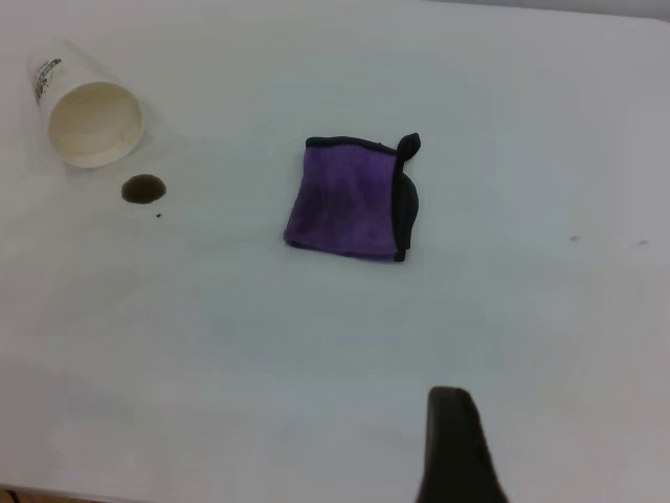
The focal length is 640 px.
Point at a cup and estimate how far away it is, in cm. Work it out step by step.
Pixel: (91, 115)
Opposite edges: (44, 124), (117, 81)
Apparent size = √((117 - 44)² + (124 - 81)²) = 85 px
Real size ≈ 7.6 cm
Depth = focal length × real size / apparent size = 640 × 7.6 / 85 = 57.2 cm
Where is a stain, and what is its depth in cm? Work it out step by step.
Pixel: (142, 189)
Opposite edges: (121, 189), (165, 189)
Apparent size = 165 - 121 = 44 px
Real size ≈ 4.1 cm
Depth = focal length × real size / apparent size = 640 × 4.1 / 44 = 59.6 cm
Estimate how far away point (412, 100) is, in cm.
65.3
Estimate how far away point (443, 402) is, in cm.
11.6
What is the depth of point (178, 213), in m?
0.580
